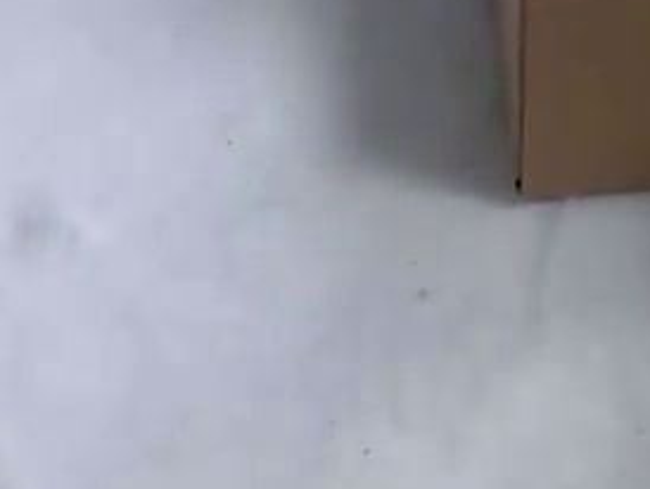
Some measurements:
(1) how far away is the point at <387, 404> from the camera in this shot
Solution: 211 mm
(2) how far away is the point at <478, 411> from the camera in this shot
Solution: 209 mm
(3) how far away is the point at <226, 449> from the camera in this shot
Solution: 209 mm
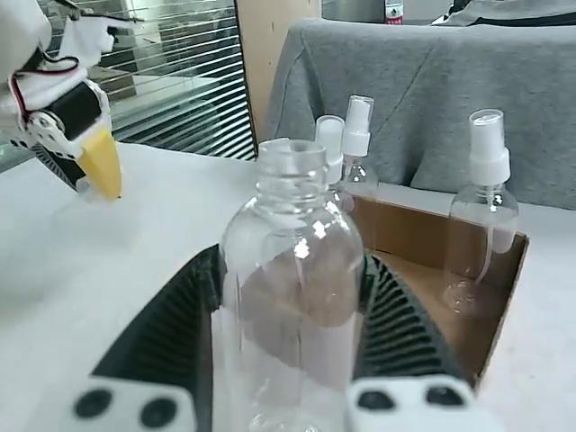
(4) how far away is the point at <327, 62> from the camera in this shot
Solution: 449 mm
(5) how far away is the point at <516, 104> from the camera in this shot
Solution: 366 mm
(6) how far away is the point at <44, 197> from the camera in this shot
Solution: 603 mm
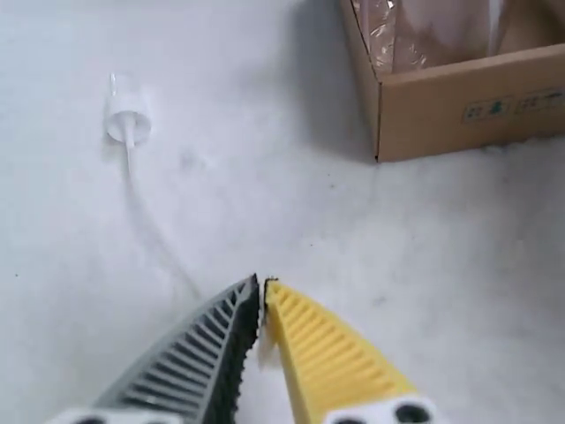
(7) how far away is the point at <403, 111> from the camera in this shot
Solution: 200 mm
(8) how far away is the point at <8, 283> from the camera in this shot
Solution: 227 mm
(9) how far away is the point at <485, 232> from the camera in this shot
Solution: 207 mm
